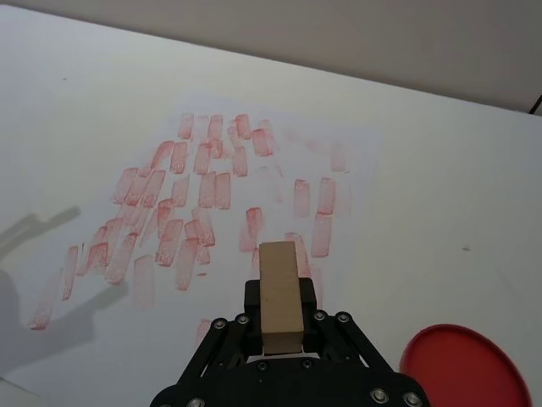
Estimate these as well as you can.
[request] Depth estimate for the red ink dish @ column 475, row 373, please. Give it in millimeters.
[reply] About 184 millimeters from the camera.
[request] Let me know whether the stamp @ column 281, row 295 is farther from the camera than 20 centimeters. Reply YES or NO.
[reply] NO.
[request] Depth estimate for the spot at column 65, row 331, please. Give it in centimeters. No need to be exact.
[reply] It's 20 centimeters away.
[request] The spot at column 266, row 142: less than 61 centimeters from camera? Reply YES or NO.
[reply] YES.
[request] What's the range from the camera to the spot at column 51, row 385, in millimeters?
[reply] 184 millimeters from the camera.
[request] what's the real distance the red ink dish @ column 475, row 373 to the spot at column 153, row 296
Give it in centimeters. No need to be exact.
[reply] Somewhere around 20 centimeters.
